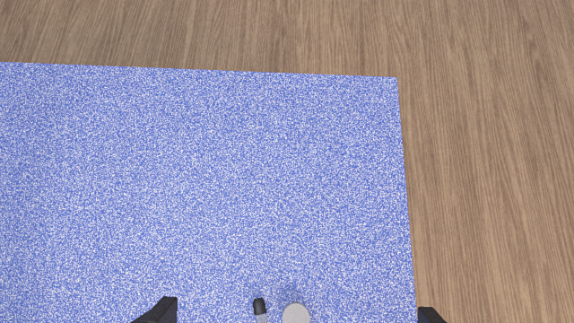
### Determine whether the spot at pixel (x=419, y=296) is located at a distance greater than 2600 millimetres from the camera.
No

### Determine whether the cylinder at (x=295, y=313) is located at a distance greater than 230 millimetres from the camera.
Yes

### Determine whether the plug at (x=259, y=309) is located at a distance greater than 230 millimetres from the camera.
Yes

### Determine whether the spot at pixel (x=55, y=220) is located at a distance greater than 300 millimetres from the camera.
Yes

